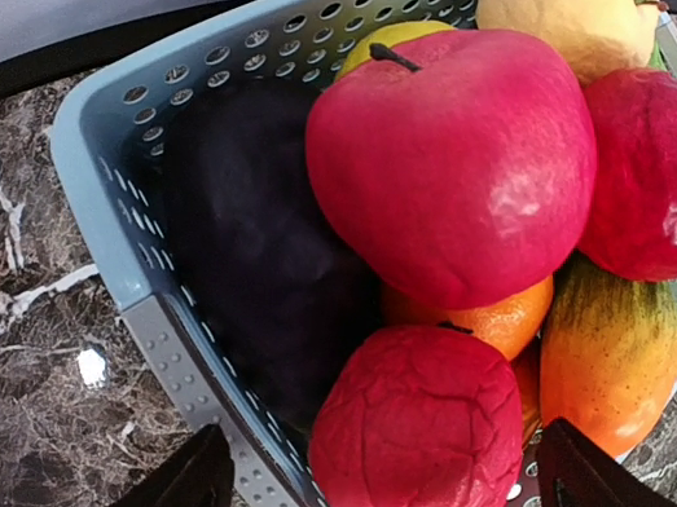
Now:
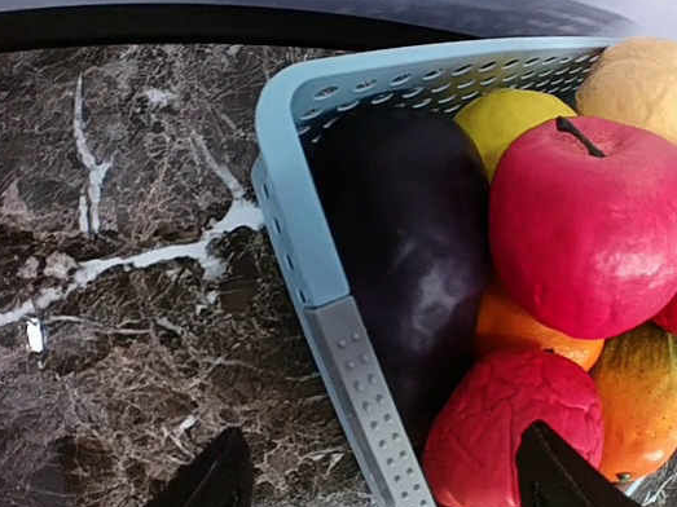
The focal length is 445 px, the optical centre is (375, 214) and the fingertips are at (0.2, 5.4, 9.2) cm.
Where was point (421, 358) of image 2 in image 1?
[293, 345]
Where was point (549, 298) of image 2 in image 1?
[396, 258]
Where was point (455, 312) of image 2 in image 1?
[319, 289]
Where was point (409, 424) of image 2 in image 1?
[292, 420]
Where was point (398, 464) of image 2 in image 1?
[253, 484]
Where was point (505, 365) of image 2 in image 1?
[374, 348]
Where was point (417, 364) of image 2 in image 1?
[292, 352]
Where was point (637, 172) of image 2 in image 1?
[431, 87]
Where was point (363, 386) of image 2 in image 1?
[180, 386]
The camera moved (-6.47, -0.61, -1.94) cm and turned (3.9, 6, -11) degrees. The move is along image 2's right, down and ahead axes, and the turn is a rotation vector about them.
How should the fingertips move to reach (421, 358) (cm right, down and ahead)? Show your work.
Same point in image 1: (293, 345)
Lens distortion: small
Without the rotation = (293, 345) rotated by (-3.9, -6, 11) degrees = (214, 359)
Disparity in x = 214 - 421 = -207 px
Pixels from centre = 214 - 375 = -161 px
Depth = (focal length * move right - pixels from centre * move ahead) / disparity = (445 * (-6.47) - (-161) * (-1.94)) / (-207) = (-2879.15 - 312.34) / (-207) = -3191.49 / (-207) = 15.4 cm
Right of the camera ≈ 1.7 cm
Down from the camera ≈ 5.2 cm
Offset = (right, down, depth) - fingertips = (1.7, 5.2, 15.4) - (0.2, 5.4, 9.2) = (1.5, -0.2, 6.2) cm
Is that point where the fingertips would close? no
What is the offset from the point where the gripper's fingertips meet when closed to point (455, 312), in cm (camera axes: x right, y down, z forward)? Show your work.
Same point in image 1: (319, 289)
Lens distortion: small
Without the rotation = (319, 289) rotated by (-3.9, -6, 11) degrees = (253, 305)
Disparity in x = 253 - 455 = -202 px
Pixels from centre = 253 - 375 = -122 px
Depth = (focal length * move right - pixels from centre * move ahead) / disparity = (445 * (-6.47) - (-122) * (-1.94)) / (-202) = (-2879.15 - 236.68) / (-202) = -3115.83 / (-202) = 15.4 cm
Right of the camera = (x - centre x) * depth / focal length = (455 - 375) * 15.4 / 445 = 2.8 cm
Down from the camera = (y - centre y) * depth / focal length = (312 - 214) * 15.4 / 445 = 3.4 cm
Offset = (right, down, depth) - fingertips = (2.8, 3.4, 15.4) - (0.2, 5.4, 9.2) = (2.6, -2.0, 6.2) cm
Is that point where the fingertips would close? no
